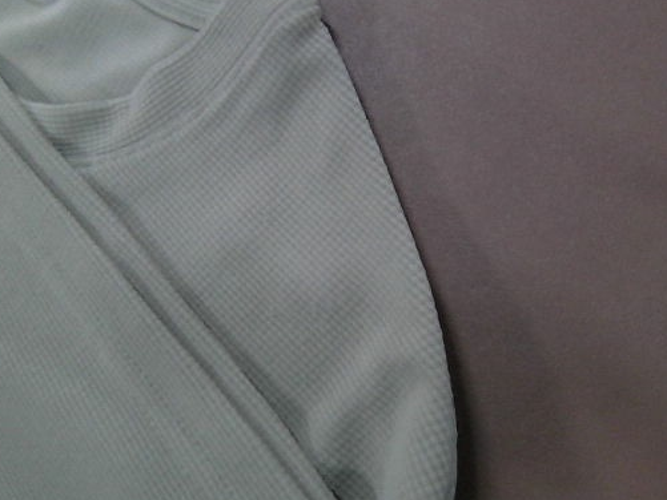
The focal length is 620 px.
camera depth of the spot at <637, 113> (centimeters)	15.5
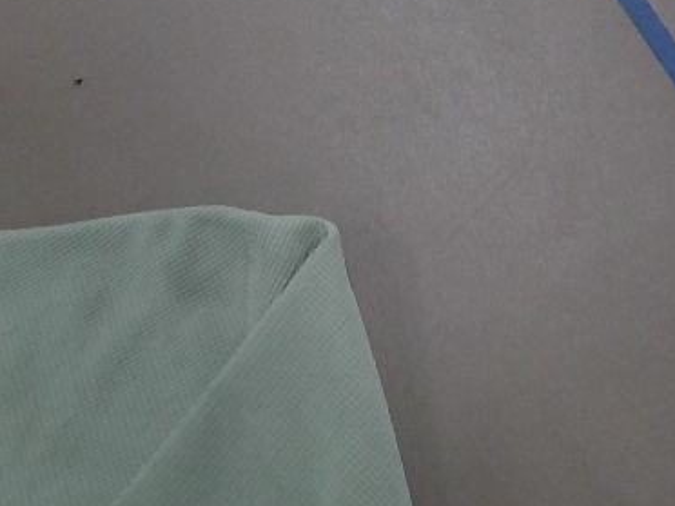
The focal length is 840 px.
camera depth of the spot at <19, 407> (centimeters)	31.7
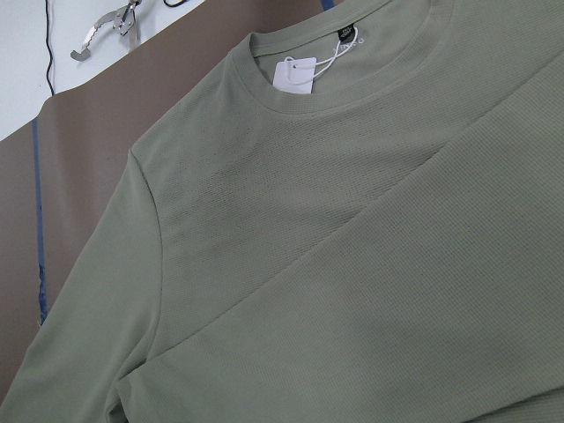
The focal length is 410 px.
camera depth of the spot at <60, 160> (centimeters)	48.7
